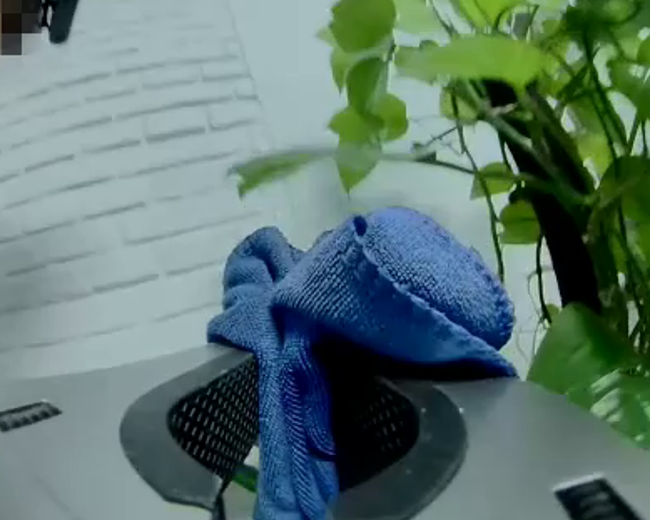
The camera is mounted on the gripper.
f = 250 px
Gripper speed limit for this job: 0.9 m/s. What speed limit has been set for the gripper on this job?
0.9 m/s
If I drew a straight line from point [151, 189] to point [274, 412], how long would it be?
Roughly 44.6 cm.
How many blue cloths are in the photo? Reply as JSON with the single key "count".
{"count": 1}
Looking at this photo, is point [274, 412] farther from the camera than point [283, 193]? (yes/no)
No.
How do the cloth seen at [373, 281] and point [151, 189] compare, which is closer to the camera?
The cloth seen at [373, 281].
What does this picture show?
A blue cloth is draped over a grey surface with a dark-rimmed opening, in front of a white brick-patterned wall and a leafy green plant.
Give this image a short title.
Blue Cloth Beside Green Leaves
